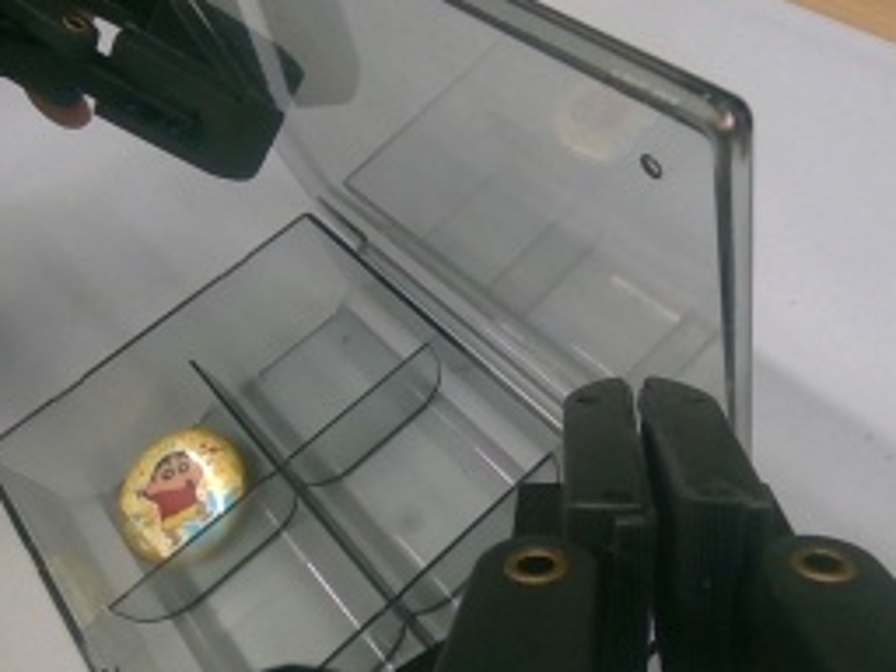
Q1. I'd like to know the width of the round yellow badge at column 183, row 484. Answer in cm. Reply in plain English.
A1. A grasp on the round yellow badge at column 183, row 484 requires a jaw opening of about 4.3 cm.

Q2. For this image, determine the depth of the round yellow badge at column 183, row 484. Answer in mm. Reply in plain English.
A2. Relative to the camera, the round yellow badge at column 183, row 484 sits at a depth of 244 mm.

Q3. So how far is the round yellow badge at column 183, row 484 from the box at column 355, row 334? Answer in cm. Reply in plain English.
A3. The distance from the round yellow badge at column 183, row 484 to the box at column 355, row 334 is 7.8 cm.

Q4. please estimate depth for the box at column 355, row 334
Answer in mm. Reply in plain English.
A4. From the lens, the box at column 355, row 334 is about 282 mm away.

